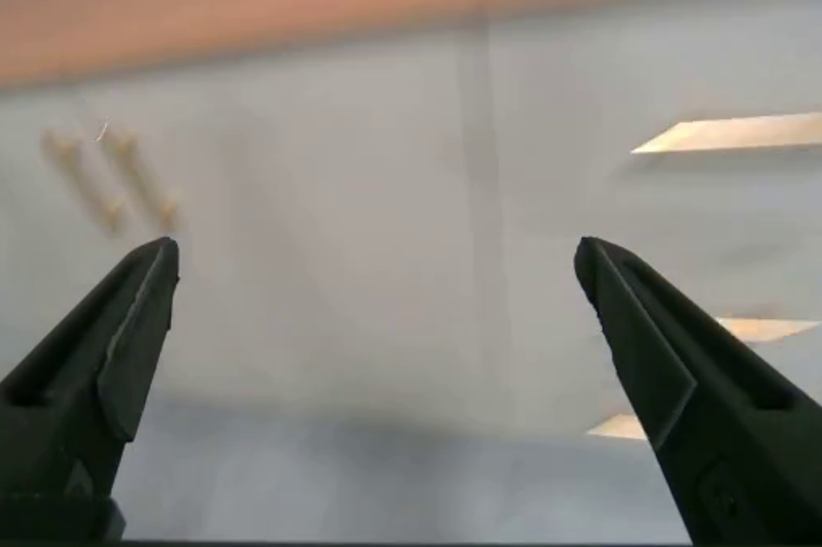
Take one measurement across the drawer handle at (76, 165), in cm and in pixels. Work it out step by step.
Physical span: about 13.0 cm
Endpoints: (49, 131), (122, 223)
Span in the image = sqrt((122 - 49)^2 + (223 - 131)^2) = 117 px
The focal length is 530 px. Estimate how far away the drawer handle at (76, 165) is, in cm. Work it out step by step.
Distance = focal length * physical span / span in the image = 530 * 13.0 / 117 = 58.9 cm
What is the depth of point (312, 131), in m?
0.487
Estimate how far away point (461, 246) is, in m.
0.538
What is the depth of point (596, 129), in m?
0.417
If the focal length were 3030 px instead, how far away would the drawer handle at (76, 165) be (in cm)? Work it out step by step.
Distance = focal length * physical span / span in the image = 3030 * 13.0 / 117 = 336.7 cm
